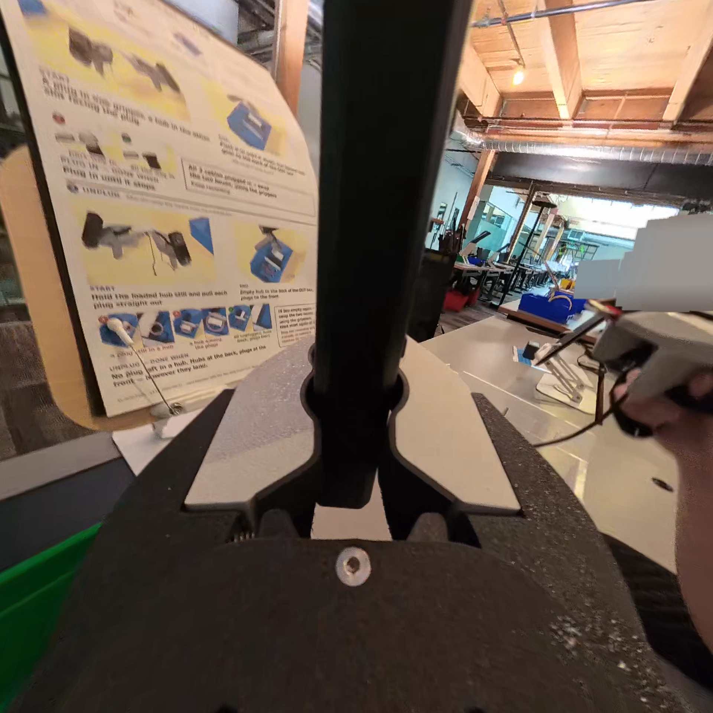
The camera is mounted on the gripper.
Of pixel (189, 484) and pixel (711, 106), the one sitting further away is pixel (711, 106).
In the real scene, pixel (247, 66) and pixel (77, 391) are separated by 17.7 in, point to point.
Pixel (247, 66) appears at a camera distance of 15.6 in.
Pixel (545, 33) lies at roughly 118.6 in from the camera.
